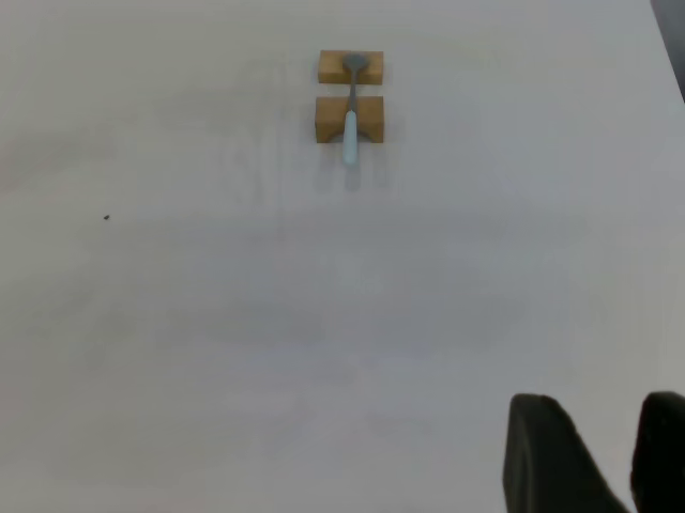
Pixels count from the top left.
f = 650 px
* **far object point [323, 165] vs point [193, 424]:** Point [323, 165].
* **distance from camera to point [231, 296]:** 0.514 metres.
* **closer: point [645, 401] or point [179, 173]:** Point [645, 401].
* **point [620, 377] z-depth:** 0.476 metres.
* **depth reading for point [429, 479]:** 0.444 metres.
